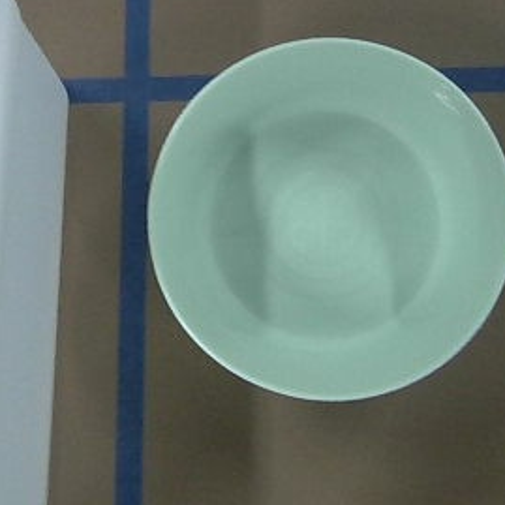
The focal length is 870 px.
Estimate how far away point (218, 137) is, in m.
0.319
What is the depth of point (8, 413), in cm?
25.8
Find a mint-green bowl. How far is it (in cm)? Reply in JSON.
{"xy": [335, 209], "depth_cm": 32.8}
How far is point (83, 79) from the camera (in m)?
0.343
